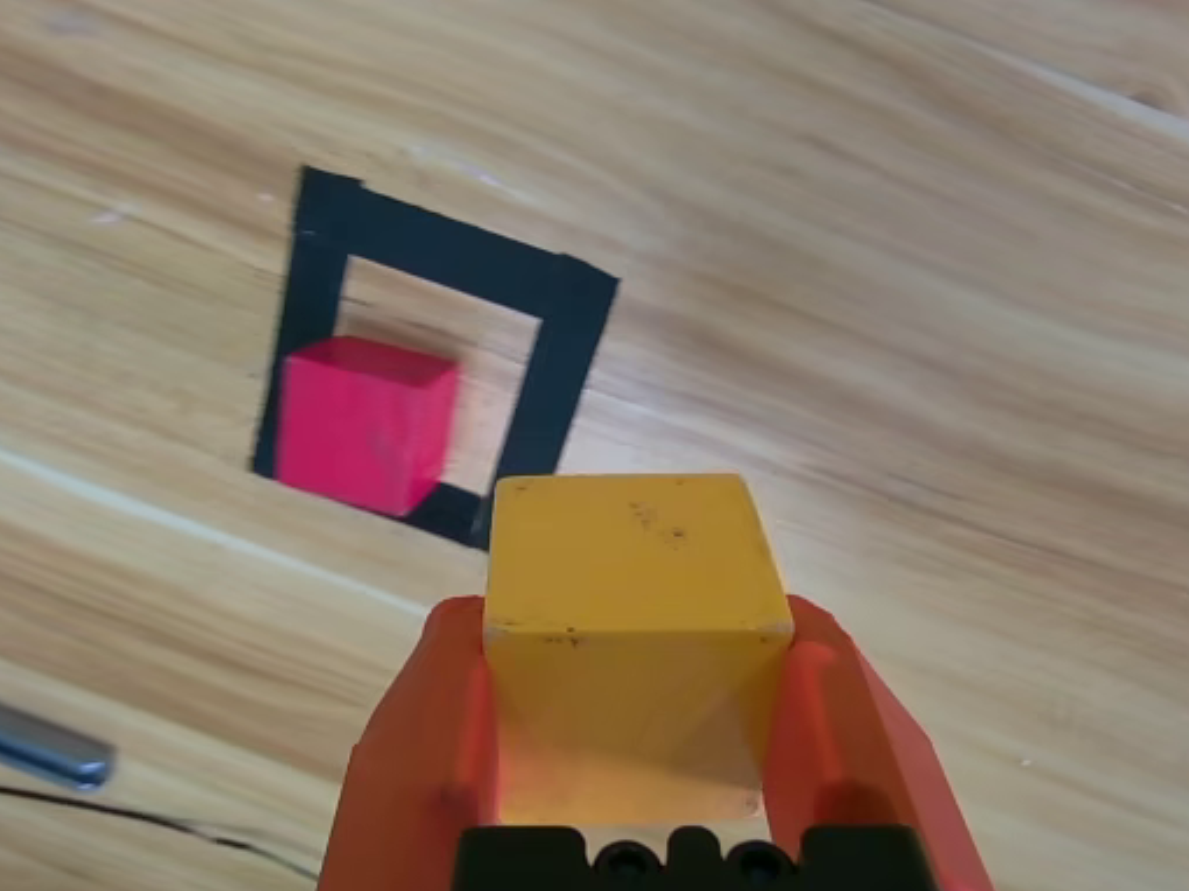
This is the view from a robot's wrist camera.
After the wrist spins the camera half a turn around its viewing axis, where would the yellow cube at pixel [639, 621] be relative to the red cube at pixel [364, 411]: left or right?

left

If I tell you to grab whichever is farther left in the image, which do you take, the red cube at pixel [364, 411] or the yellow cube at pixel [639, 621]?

the red cube

